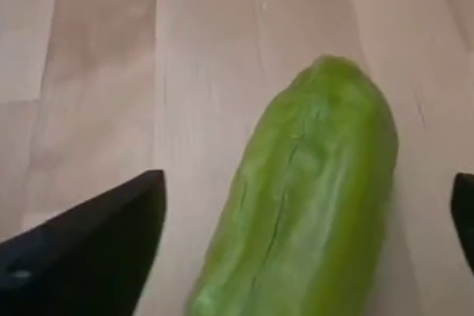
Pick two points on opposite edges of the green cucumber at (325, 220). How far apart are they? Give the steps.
True size ≈ 4.9 cm
Edge pixels: (228, 195), (383, 235)
Size in pixels = √((383 − 228)² + (235 − 195)²) = 160 px
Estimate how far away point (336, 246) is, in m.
0.114
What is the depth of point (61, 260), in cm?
6.2
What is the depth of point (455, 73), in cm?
19.3
